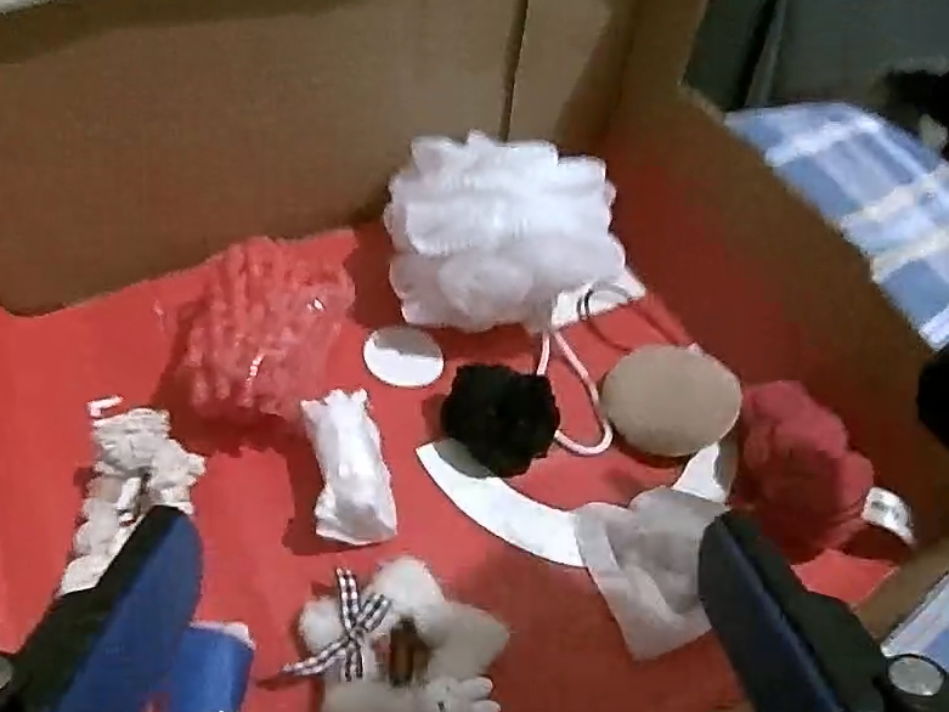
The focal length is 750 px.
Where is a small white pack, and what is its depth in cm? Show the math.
Position in the image: (349, 468)
Endpoints: (338, 391), (359, 546)
Size in pixels = √((359 − 338)² + (546 − 391)²) = 156 px
Real size ≈ 5.1 cm
Depth = focal length × real size ÷ size in pixels = 750 × 5.1 ÷ 156 = 24.5 cm
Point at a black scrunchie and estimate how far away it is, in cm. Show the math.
Position in the image: (500, 417)
Endpoints: (440, 406), (555, 434)
Size in pixels = √((555 − 440)² + (434 − 406)²) = 118 px
Real size ≈ 4.2 cm
Depth = focal length × real size ÷ size in pixels = 750 × 4.2 ÷ 118 = 26.7 cm
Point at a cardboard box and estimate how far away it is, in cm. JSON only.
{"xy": [209, 114], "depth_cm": 26.9}
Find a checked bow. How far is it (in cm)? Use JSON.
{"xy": [357, 622], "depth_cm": 20.9}
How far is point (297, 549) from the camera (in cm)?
23.8
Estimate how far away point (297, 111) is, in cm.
28.7
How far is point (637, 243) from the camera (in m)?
0.356
